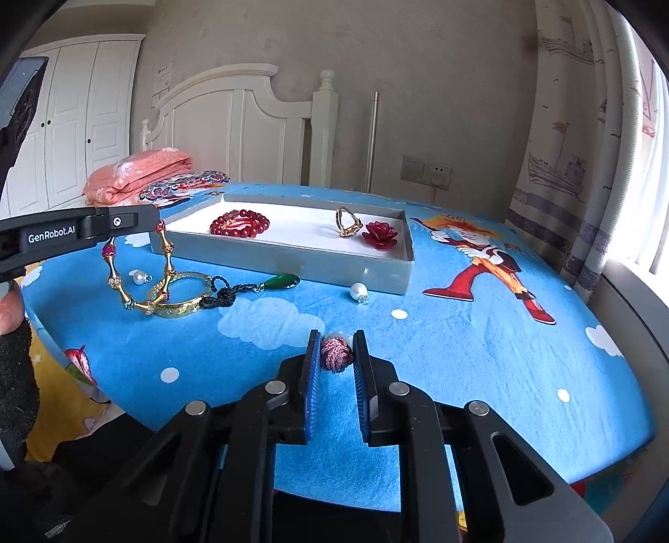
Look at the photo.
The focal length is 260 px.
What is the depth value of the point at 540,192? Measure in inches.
16.4 in

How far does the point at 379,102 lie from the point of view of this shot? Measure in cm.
75.0 cm

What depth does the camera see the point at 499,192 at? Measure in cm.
71.3 cm

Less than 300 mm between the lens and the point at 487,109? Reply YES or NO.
NO

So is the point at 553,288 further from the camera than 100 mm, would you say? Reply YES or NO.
YES

